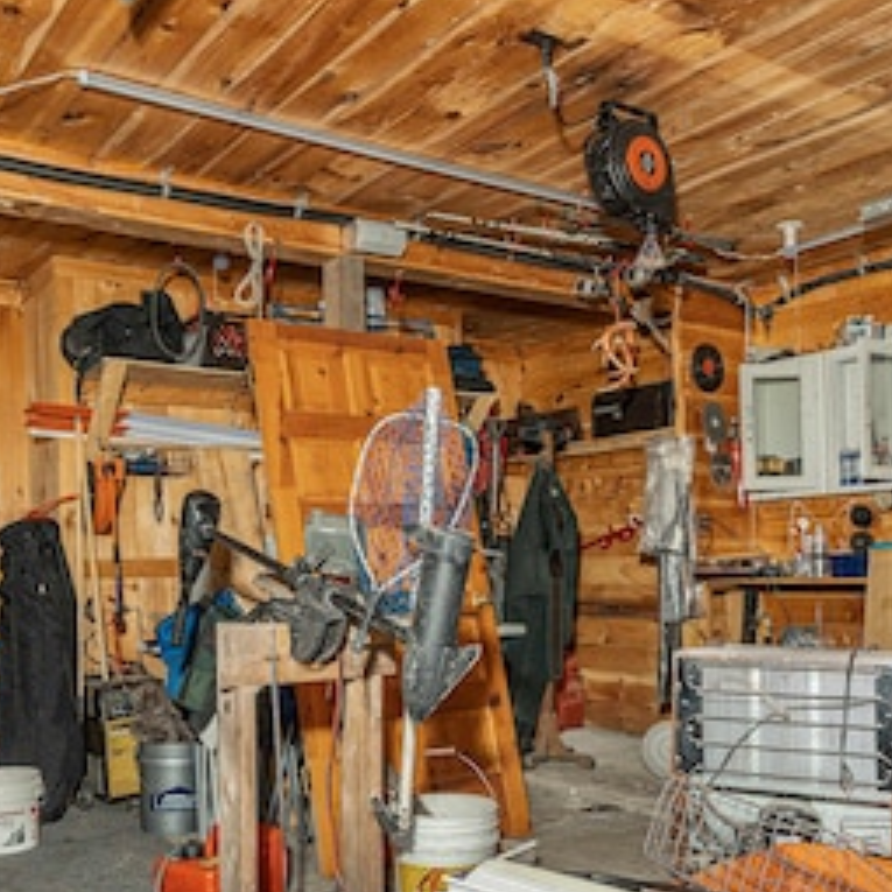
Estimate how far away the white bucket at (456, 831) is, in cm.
239.5
